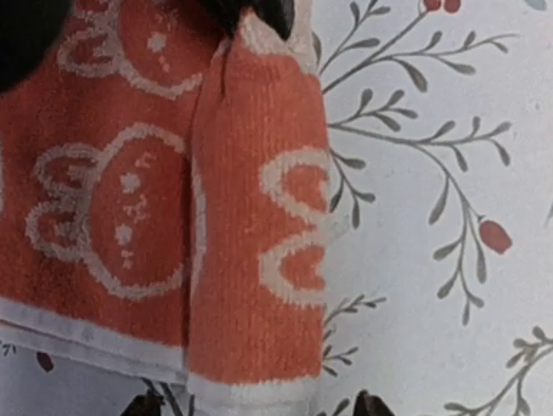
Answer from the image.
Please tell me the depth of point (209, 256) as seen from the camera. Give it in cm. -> 11.4 centimeters
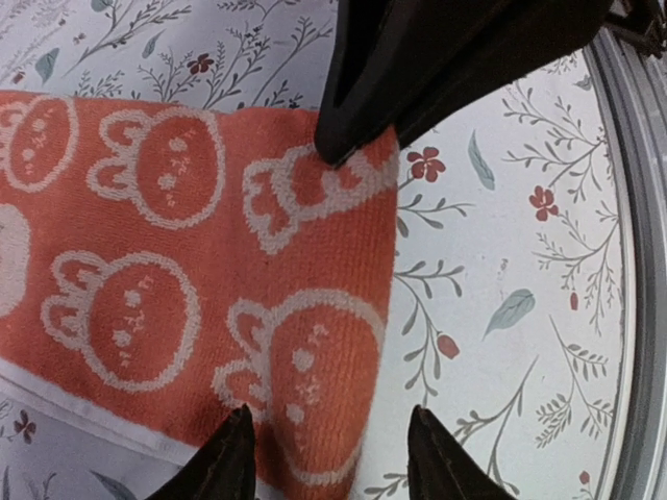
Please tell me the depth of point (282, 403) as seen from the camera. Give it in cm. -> 8.5 centimeters
